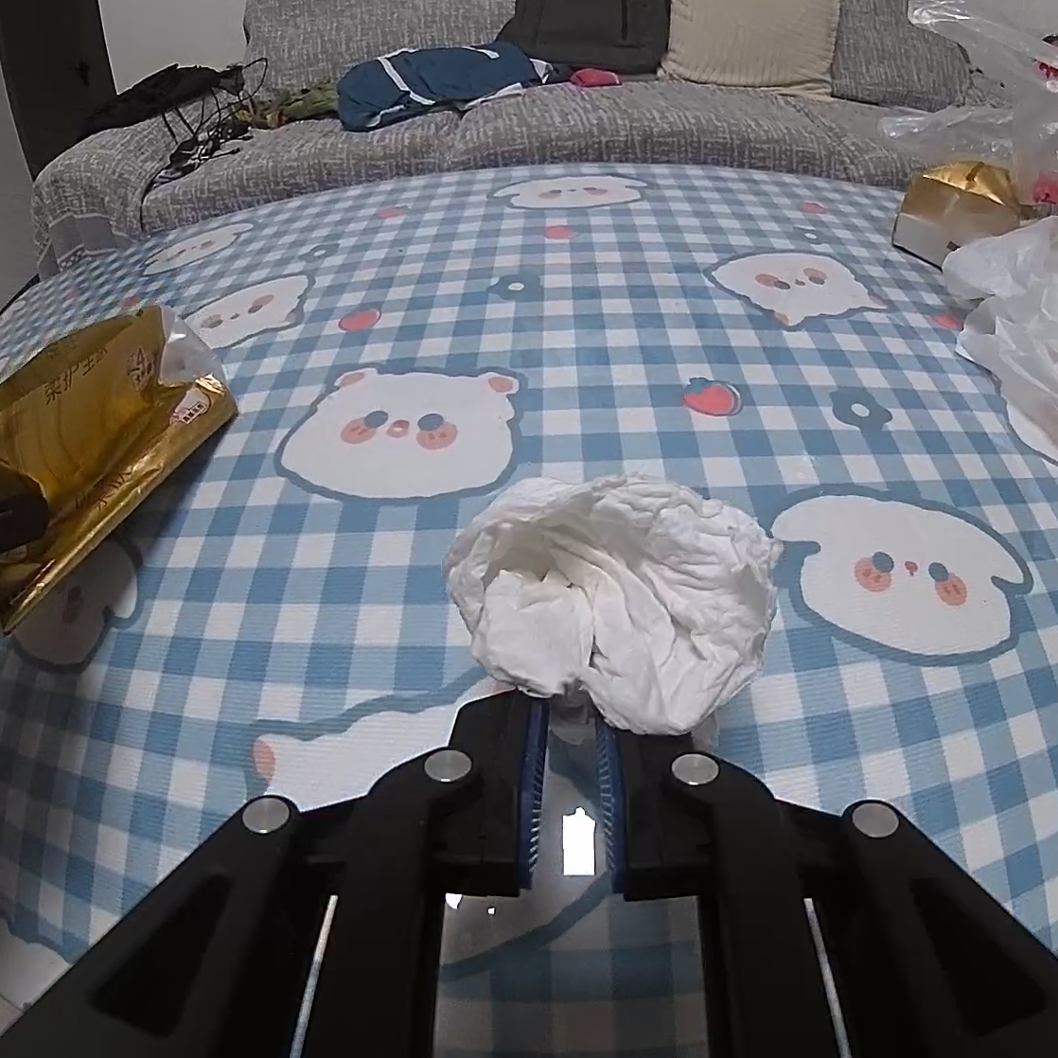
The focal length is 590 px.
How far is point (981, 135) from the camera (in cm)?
29.1
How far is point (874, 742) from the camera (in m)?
0.144
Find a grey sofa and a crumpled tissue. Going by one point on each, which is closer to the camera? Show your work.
Grey sofa: at (658, 114), depth ≈ 76.1 cm
Crumpled tissue: at (620, 596), depth ≈ 9.8 cm
Compare the depths: 9.8 < 76.1
Answer: crumpled tissue
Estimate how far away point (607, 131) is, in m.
0.744
